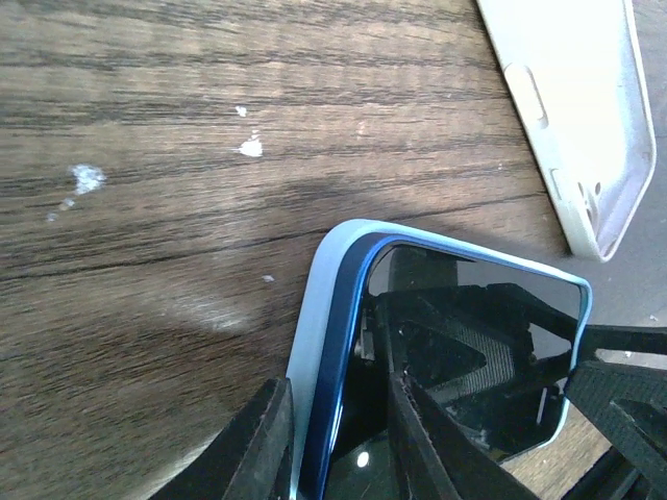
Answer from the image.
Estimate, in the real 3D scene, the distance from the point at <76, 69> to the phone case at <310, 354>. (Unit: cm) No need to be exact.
Around 7 centimetres
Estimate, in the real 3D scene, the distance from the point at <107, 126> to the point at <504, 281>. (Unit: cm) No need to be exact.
Around 12 centimetres
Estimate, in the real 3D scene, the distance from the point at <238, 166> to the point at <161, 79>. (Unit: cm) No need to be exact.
Around 2 centimetres
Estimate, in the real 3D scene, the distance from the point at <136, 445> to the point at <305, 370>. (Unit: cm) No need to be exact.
Around 4 centimetres
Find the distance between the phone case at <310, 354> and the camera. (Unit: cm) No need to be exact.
Around 10 centimetres
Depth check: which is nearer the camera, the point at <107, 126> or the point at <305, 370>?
The point at <107, 126>
